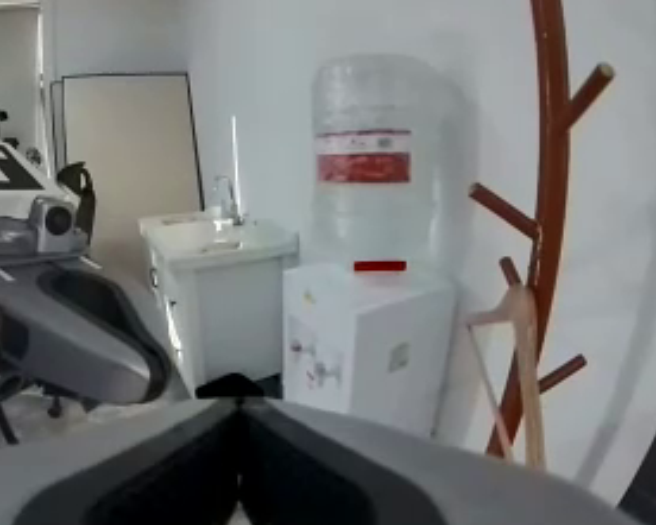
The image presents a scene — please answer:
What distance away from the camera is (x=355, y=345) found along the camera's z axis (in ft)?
2.213

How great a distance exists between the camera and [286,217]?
1413 millimetres

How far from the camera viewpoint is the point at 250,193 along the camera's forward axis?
164.4 centimetres

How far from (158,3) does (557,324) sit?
10.464 ft

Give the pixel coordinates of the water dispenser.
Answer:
[374,321]

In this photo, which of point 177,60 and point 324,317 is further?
point 177,60

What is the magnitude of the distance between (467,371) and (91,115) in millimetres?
2464

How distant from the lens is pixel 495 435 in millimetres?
468

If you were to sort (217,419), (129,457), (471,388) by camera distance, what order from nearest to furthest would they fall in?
(129,457) → (217,419) → (471,388)

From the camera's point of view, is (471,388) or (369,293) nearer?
(369,293)

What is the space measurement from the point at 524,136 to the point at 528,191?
0.323ft

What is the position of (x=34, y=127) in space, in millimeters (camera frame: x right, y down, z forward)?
(-2226, -1022, 2036)

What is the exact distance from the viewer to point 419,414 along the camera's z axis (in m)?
0.855

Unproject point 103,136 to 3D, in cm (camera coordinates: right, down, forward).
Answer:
(-146.0, -82.4, 195.8)

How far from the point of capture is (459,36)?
2.162 feet

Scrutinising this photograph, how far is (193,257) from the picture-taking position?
3.811 ft

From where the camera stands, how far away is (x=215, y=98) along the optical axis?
184.4cm

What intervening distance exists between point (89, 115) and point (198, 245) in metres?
1.509
